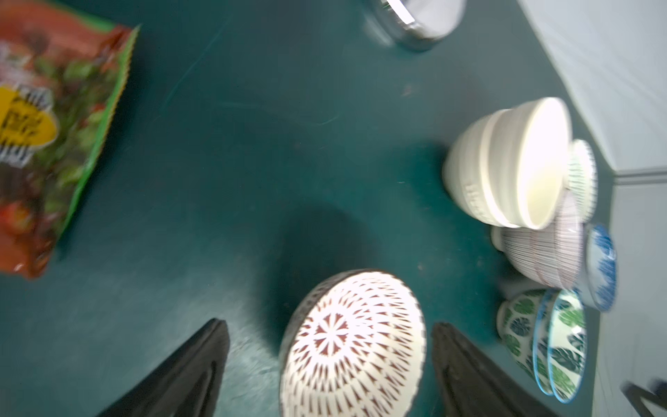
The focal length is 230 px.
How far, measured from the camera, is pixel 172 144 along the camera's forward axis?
0.150 m

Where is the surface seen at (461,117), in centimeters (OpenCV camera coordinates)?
(16.6, -10.1, 29.5)

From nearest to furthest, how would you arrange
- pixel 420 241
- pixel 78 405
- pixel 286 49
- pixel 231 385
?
pixel 78 405
pixel 231 385
pixel 286 49
pixel 420 241

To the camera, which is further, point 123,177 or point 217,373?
point 123,177

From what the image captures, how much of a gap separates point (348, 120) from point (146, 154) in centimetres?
15.5

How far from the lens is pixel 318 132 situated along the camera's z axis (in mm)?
200

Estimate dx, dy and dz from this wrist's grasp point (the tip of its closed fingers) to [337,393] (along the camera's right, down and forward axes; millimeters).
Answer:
(5, 85, 82)

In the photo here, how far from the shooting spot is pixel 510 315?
0.301 meters

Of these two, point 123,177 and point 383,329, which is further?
point 383,329

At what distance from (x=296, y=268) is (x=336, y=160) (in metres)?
0.093

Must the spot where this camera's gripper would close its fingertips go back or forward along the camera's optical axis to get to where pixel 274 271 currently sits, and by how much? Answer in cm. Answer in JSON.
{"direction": "forward", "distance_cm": 8.4}

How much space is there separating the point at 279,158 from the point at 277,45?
8.4cm

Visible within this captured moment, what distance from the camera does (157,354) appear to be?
14.4 cm

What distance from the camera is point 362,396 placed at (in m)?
0.177

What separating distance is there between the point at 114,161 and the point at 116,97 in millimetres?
40

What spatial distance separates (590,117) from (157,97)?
31.34 inches

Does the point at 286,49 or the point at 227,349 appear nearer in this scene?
the point at 227,349

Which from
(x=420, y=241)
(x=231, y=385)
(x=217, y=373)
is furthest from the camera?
(x=420, y=241)

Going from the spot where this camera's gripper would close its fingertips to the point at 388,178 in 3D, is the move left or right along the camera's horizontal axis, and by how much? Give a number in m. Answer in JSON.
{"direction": "right", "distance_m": 0.058}

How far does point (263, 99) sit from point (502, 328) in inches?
15.15

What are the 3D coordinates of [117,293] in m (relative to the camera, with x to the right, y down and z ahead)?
(-0.124, 0.049, 0.136)

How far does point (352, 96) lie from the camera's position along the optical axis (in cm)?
21.8

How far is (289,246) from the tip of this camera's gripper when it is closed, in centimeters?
9.8

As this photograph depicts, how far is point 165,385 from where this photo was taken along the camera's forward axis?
0.065 metres

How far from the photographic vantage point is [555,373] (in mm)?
301

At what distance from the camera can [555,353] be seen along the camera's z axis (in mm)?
315

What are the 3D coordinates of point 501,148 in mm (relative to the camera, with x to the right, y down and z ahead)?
(148, -44, 202)
